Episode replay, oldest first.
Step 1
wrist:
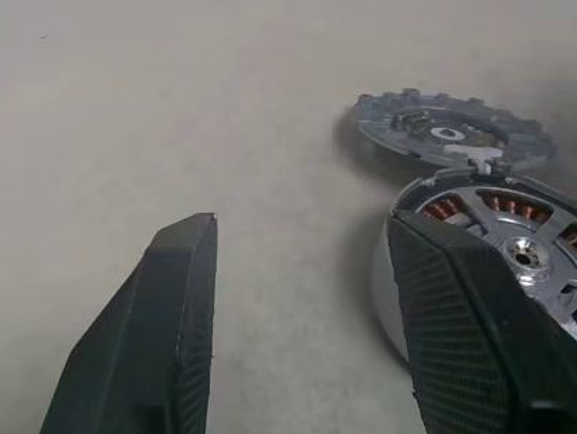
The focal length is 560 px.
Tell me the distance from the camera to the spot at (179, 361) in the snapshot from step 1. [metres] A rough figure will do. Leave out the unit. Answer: 0.07
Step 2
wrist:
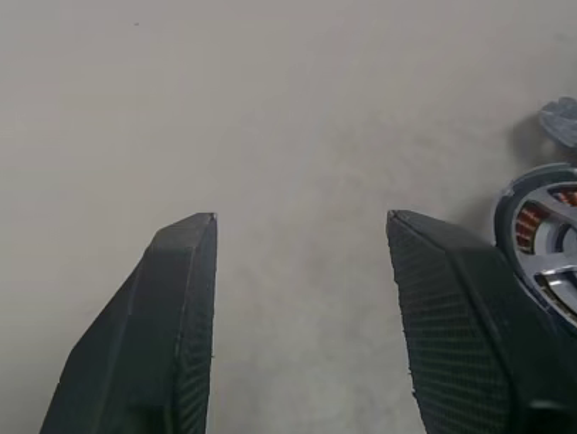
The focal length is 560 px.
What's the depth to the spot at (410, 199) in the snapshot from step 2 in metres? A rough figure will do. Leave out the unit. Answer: 0.22
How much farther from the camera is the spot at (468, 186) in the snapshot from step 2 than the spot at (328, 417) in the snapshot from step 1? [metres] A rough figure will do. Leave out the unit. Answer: 0.06
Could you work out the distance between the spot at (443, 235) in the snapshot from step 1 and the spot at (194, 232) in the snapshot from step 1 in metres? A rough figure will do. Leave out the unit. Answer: 0.04
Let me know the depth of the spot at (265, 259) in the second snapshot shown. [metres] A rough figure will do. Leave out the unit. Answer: 0.20
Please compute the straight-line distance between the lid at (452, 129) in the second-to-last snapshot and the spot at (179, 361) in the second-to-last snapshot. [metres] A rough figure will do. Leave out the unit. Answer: 0.21
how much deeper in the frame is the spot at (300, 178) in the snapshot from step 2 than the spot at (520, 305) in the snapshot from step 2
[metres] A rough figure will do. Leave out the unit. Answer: 0.16
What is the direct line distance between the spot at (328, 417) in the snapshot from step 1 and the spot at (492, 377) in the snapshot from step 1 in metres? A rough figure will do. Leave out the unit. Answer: 0.11
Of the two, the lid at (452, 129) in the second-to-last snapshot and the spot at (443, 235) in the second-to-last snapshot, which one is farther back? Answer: lid at (452, 129) in the second-to-last snapshot
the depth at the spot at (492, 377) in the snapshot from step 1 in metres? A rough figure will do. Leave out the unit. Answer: 0.07
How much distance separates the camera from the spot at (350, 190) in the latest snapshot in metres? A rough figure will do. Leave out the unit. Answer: 0.22
